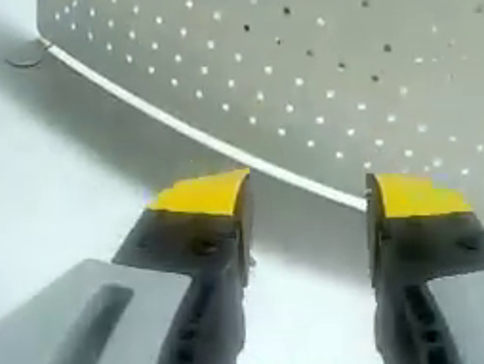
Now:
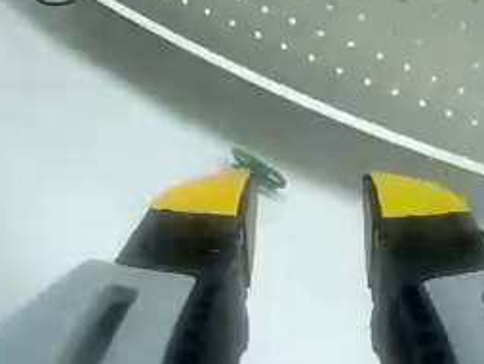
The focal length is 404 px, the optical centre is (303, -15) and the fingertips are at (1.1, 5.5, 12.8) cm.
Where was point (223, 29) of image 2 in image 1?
[191, 100]
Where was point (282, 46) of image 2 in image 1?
[251, 120]
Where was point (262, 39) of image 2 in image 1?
[229, 111]
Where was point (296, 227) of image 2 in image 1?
[272, 297]
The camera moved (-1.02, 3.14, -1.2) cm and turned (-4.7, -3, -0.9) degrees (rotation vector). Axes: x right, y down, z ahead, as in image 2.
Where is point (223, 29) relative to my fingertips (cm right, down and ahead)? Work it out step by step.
In image 1: (191, 100)
Lens distortion: too large to triangulate
Depth ≈ 36.1 cm
Right of the camera ≈ -7.3 cm
Down from the camera ≈ 4.0 cm
From the fingertips = (right, down, depth) − fingertips = (-7.3, 4.0, 36.1) − (1.1, 5.5, 12.8) = (-8.4, -1.5, 23.3) cm
Would closing now pinch that exact spot? no
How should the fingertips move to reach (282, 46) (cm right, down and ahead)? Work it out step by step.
In image 1: (251, 120)
Lens distortion: too large to triangulate
Depth ≈ 34.8 cm
Right of the camera = (x − centre x) × depth ÷ focal length = (282 − 303) × 34.8 ÷ 404 = -1.8 cm
Down from the camera = (y − centre y) × depth ÷ focal length = (46 − (-15)) × 34.8 ÷ 404 = 5.3 cm
From the fingertips = (right, down, depth) − fingertips = (-1.8, 5.3, 34.8) − (1.1, 5.5, 12.8) = (-2.9, -0.2, 22.0) cm
Would closing now pinch that exact spot? no
